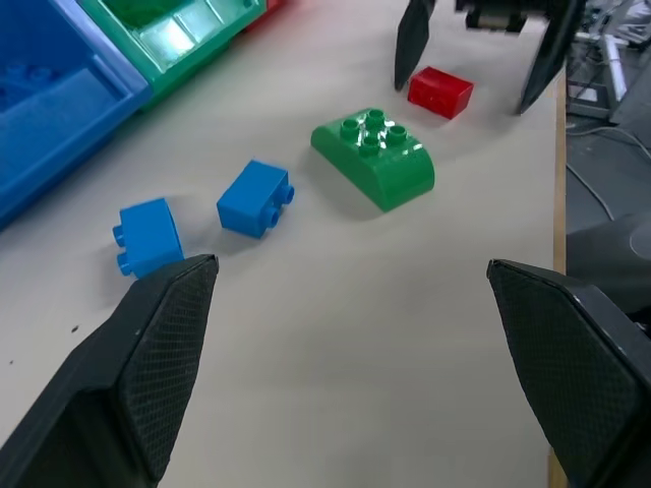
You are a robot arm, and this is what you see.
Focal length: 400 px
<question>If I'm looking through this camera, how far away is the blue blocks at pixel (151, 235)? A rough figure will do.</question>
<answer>Approx. 6 in.</answer>
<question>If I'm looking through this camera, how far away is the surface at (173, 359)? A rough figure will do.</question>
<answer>Approx. 3 in.</answer>
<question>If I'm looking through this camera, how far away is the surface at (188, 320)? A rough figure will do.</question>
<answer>Approx. 3 in.</answer>
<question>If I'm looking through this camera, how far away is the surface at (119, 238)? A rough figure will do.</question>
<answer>Approx. 6 in.</answer>
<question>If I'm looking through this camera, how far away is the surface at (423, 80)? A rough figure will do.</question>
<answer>Approx. 9 in.</answer>
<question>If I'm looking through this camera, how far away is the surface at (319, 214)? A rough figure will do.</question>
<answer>Approx. 7 in.</answer>
